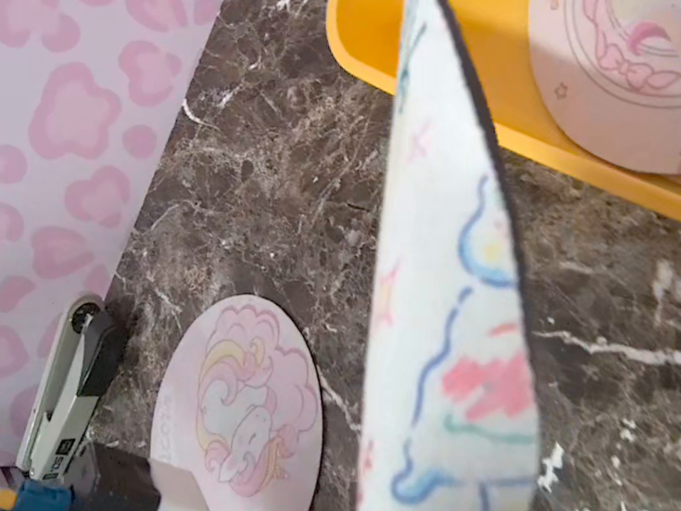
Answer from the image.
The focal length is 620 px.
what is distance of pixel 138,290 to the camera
56.6cm
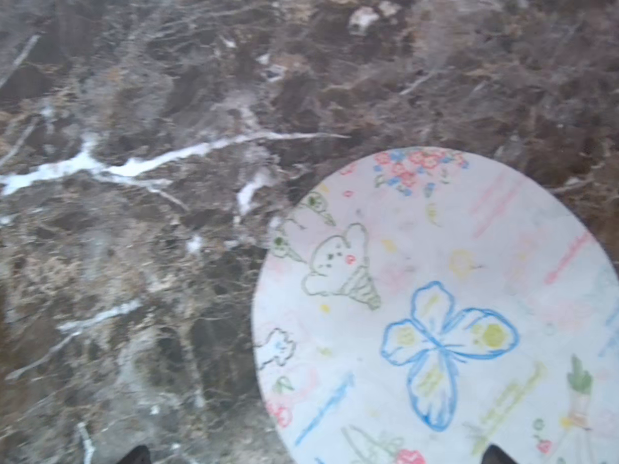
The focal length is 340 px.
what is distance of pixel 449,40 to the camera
18.0cm
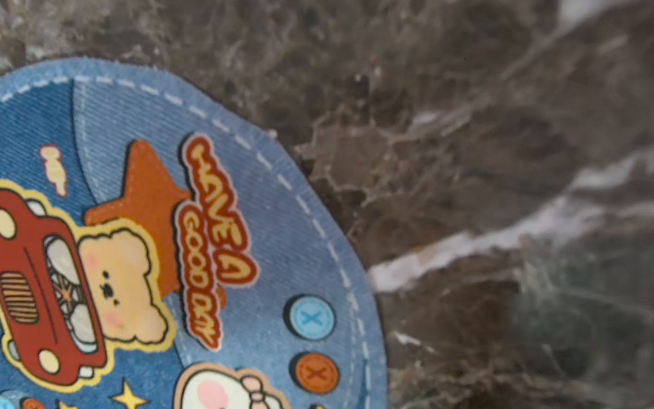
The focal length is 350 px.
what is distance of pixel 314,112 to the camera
8.8cm
